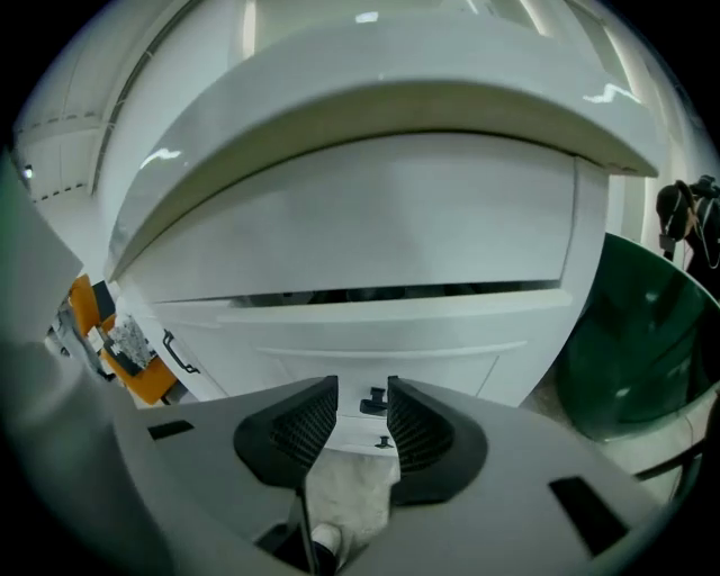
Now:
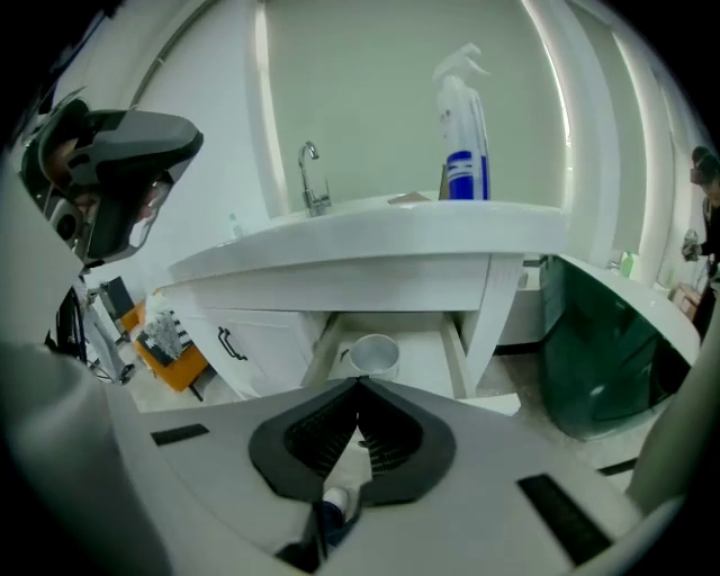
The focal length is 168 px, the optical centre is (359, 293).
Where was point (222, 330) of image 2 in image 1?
[166, 333]
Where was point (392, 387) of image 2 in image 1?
on the gripper
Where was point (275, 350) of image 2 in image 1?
[221, 362]
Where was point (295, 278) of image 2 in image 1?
[213, 232]
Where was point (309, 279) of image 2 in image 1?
[233, 229]
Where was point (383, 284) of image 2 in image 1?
[377, 217]
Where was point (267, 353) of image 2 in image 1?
[215, 366]
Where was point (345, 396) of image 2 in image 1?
on the gripper
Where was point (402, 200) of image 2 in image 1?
hidden
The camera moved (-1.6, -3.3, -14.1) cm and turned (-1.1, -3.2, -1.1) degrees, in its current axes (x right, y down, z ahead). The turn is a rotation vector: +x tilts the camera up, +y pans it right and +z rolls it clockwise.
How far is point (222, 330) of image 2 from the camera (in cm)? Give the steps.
In image 1: (166, 333)
Lens distortion: too large to triangulate
Estimated depth ~ 41.4 cm
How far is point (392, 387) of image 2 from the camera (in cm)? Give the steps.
In image 1: it moves with the camera, so can't triangulate
Estimated depth ~ 9.1 cm
